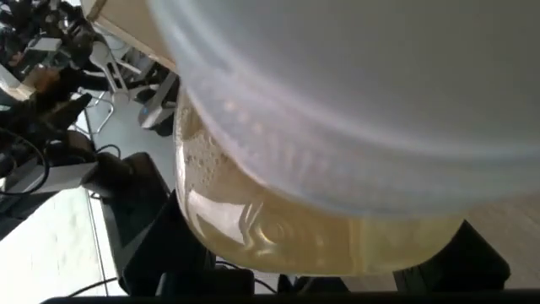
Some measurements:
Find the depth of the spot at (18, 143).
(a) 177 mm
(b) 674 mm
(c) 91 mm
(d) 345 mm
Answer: (d)
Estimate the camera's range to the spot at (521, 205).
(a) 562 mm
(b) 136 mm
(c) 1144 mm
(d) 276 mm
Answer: (d)
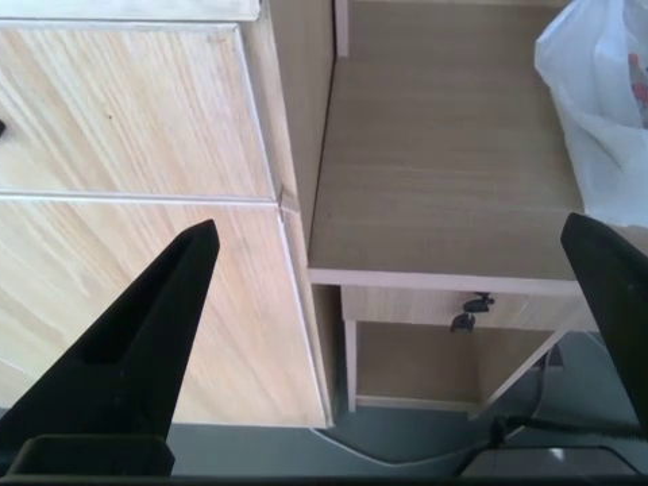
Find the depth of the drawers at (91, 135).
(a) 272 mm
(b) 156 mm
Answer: (a)
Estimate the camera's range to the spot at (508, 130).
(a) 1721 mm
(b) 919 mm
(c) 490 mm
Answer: (c)
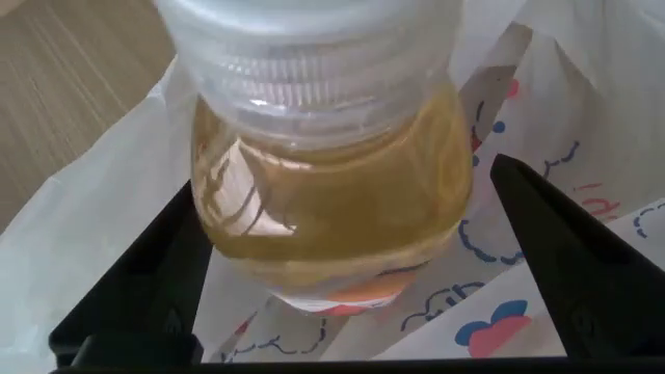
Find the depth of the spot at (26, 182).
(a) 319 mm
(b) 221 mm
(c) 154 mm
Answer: (b)
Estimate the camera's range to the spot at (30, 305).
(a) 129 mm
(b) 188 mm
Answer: (b)
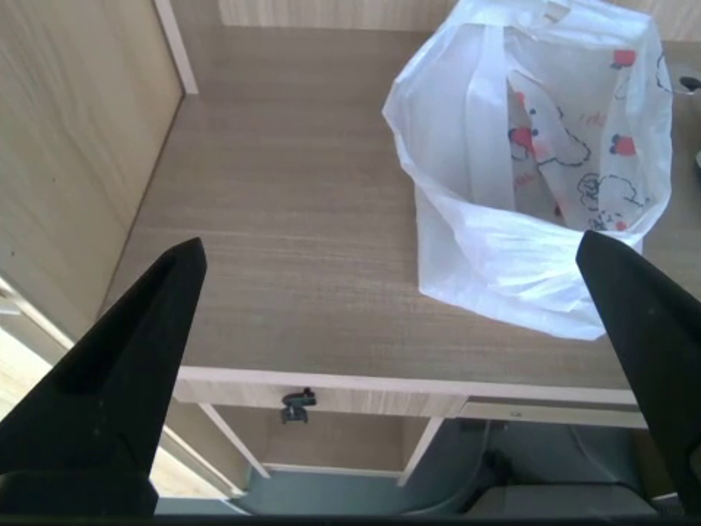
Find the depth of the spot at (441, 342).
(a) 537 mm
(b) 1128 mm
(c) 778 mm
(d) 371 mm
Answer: (d)
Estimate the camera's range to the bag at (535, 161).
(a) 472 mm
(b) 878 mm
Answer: (a)
